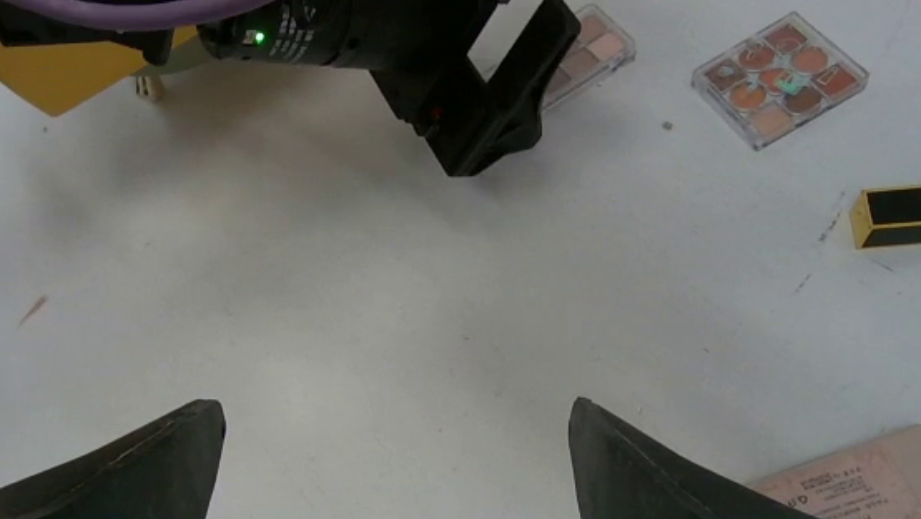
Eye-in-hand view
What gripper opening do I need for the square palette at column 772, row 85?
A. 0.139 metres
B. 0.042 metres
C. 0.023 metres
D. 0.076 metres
D.

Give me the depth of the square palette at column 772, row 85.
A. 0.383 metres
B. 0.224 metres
A.

